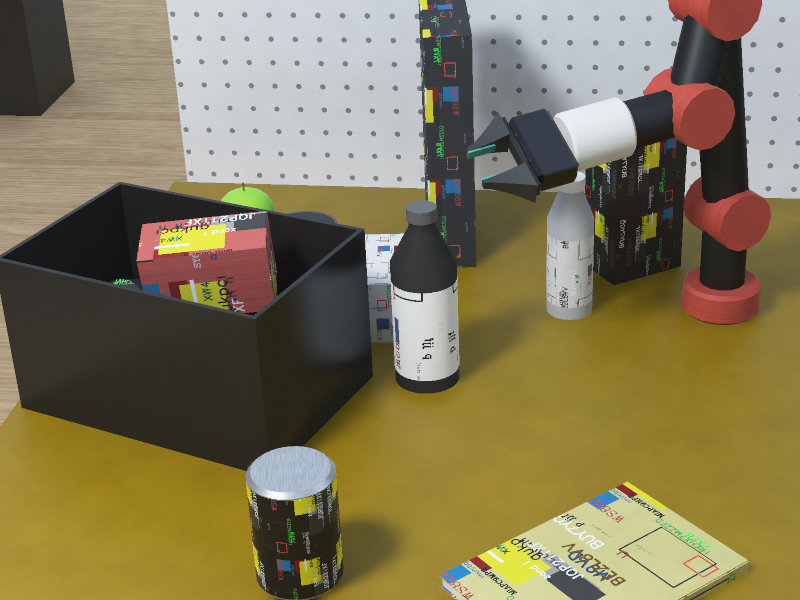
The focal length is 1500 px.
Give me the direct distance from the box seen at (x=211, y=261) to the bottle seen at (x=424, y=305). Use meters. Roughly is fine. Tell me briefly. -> Somewhere around 0.2 metres.
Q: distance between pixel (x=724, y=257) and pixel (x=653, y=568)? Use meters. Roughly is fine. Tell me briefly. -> Estimated: 0.5 metres.
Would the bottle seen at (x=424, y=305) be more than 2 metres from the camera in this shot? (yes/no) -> No
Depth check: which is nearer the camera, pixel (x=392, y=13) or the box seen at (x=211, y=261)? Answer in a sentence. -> The box seen at (x=211, y=261) is nearer.
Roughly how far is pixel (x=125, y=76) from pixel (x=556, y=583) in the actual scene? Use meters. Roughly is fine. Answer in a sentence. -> My estimate is 3.8 metres.
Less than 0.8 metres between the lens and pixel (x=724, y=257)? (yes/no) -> No
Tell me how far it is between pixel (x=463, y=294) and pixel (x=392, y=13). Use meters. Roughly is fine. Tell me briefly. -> Best guess: 0.5 metres.
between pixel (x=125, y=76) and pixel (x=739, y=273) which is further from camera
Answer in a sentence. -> Pixel (x=125, y=76) is farther.
